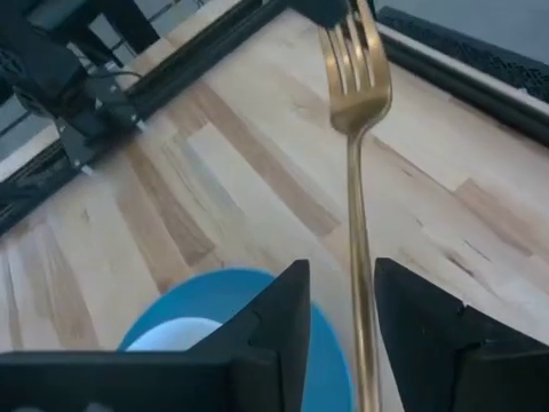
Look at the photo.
The camera sees the point at (178, 79) at a depth of 607 millimeters.
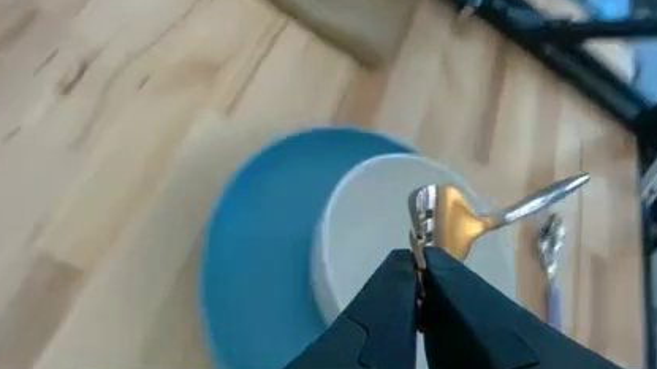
The camera sees the point at (95, 64) at a depth of 373 millimeters.
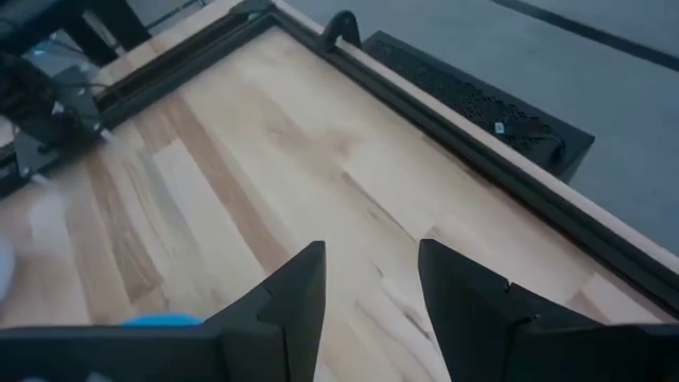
The camera sees the point at (627, 243) at a depth of 272 millimeters.
